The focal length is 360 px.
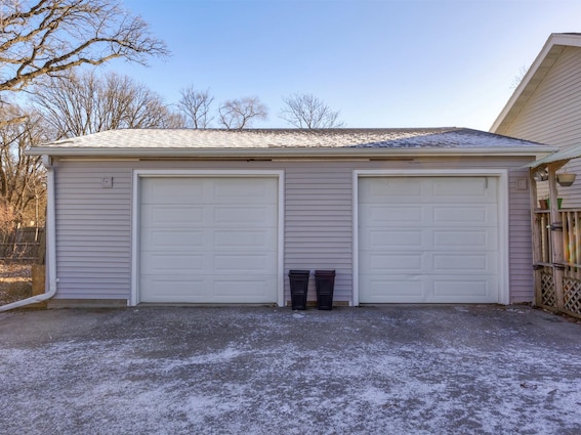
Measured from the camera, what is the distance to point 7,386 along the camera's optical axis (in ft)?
10.1

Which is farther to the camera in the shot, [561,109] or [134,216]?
[561,109]

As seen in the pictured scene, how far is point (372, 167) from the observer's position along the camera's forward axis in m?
5.81

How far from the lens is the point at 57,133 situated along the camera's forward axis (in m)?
19.9

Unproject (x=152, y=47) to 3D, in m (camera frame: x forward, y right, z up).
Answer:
(12.41, -4.77, 5.88)

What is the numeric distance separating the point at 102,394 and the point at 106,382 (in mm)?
248

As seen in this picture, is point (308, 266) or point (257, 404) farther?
point (308, 266)

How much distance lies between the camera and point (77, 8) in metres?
11.1

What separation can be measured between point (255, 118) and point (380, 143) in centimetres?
1942

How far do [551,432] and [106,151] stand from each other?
6.17 m

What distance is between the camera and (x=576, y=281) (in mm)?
4928

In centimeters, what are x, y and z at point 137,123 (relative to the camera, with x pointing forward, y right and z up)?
(2116, -898, 555)

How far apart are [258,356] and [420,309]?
3016mm

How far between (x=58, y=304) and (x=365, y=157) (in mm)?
5481

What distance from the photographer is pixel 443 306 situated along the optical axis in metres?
5.71

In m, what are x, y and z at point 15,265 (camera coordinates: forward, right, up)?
(10.85, -8.24, -1.44)

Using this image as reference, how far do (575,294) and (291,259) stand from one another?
4092 millimetres

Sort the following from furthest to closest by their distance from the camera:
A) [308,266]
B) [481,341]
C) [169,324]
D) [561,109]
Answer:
[561,109] > [308,266] > [169,324] > [481,341]

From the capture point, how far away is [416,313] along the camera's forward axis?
5302 millimetres

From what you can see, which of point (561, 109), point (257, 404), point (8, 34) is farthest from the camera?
point (8, 34)

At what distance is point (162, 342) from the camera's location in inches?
163

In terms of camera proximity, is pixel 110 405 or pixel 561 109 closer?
pixel 110 405

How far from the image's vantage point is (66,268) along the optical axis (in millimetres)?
5814
